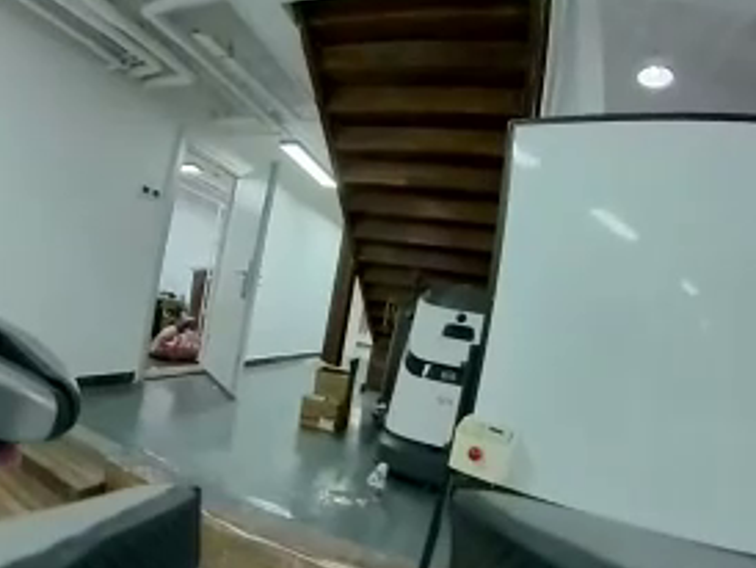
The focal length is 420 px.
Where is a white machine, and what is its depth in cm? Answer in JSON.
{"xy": [445, 326], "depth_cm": 208.6}
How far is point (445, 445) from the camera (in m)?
2.020
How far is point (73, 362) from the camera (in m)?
2.622
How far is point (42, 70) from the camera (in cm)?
208.3
